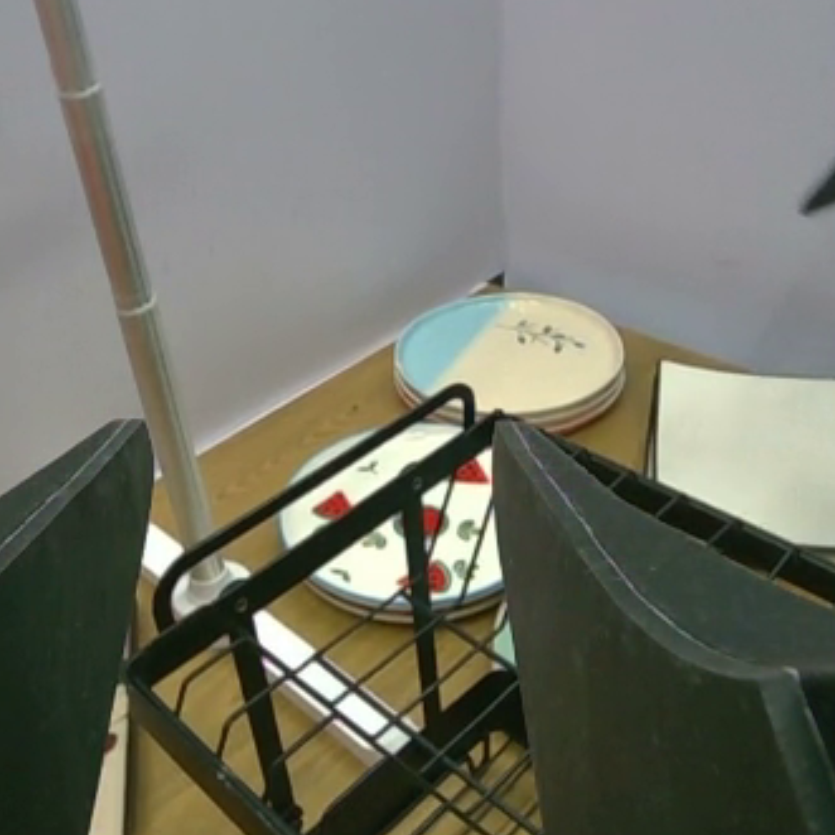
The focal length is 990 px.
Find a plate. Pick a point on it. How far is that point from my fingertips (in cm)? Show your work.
Where the fingertips would meet: at (317, 444), depth ~ 14.9 cm
Plate: at (541, 356), depth ~ 90.1 cm
Ahead = object depth - fingertip depth = 90.1 - 14.9 = 75.2 cm
Right of the fingertips ~ 17.2 cm
Down from the fingertips ~ 1.5 cm
Distance = sqrt(ahead**2 + right**2 + down**2) = sqrt(75.2**2 + 17.2**2 + 1.5**2) = 77.2 cm
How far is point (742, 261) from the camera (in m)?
0.927
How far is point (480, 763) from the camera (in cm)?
55.6
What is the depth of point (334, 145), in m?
0.893
